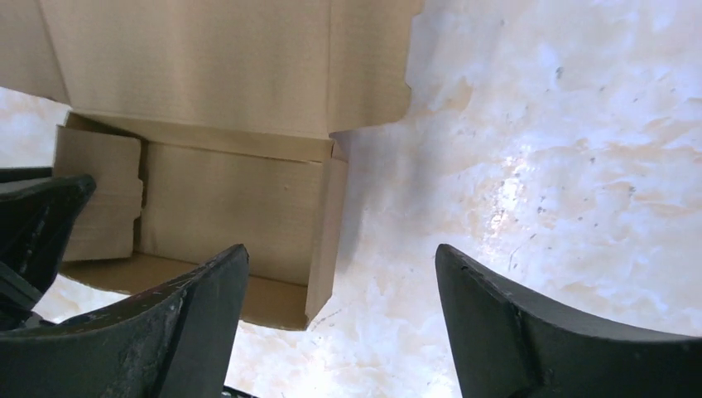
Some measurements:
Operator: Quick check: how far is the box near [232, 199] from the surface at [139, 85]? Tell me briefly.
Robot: The surface at [139, 85] lies at a distance from the box near [232, 199] of about 9.6cm.
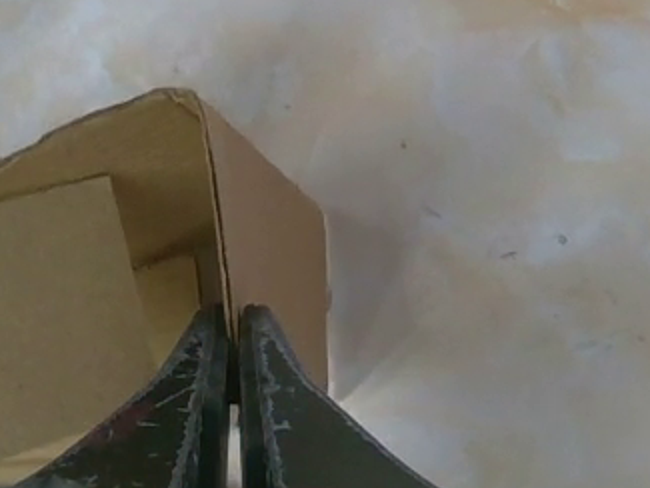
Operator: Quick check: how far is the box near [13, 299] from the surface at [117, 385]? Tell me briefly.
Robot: The surface at [117, 385] lies at a distance from the box near [13, 299] of about 2.4cm.
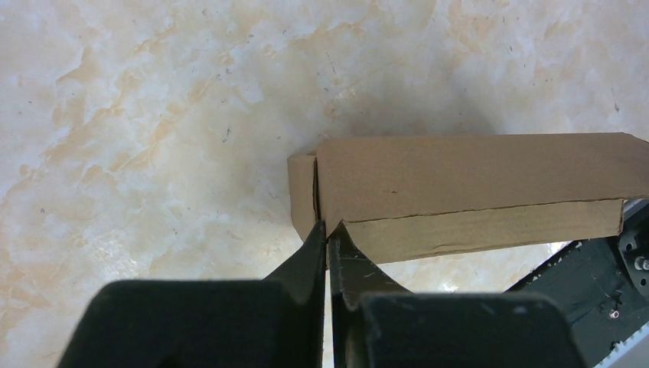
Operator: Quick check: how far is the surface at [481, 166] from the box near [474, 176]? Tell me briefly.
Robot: The box near [474, 176] lies at a distance from the surface at [481, 166] of about 0.9cm.
